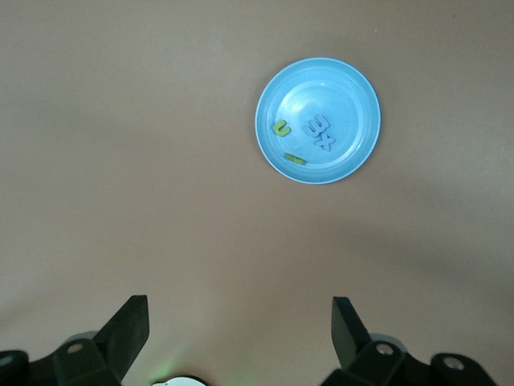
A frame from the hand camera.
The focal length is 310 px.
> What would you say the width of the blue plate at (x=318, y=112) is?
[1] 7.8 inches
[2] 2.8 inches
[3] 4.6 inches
1
